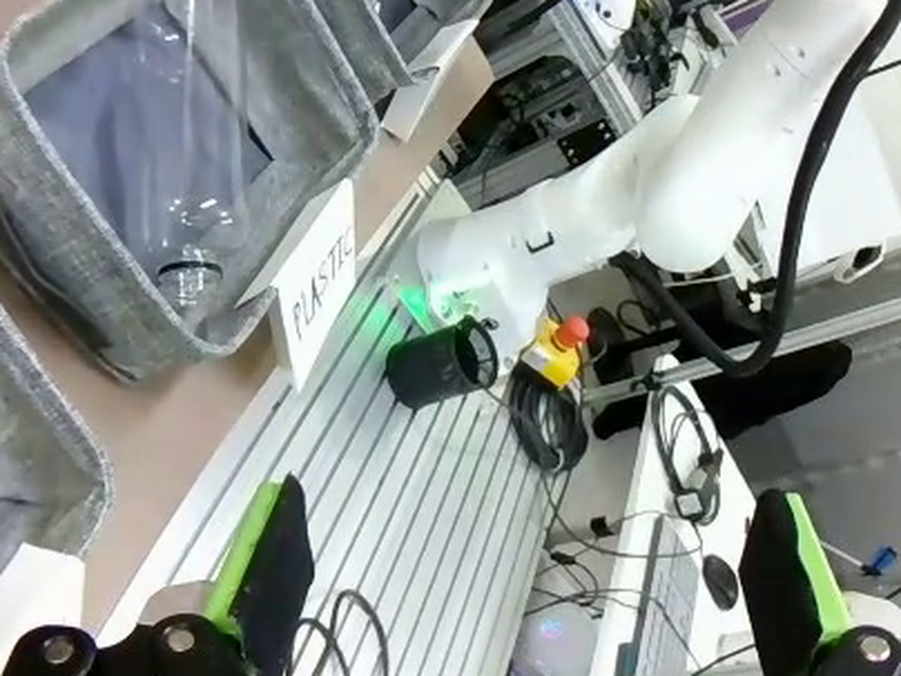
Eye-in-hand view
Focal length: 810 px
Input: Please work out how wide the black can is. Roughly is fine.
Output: approx. 73 millimeters
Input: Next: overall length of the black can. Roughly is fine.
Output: approx. 125 millimeters
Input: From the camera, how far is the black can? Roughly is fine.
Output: approx. 898 millimeters
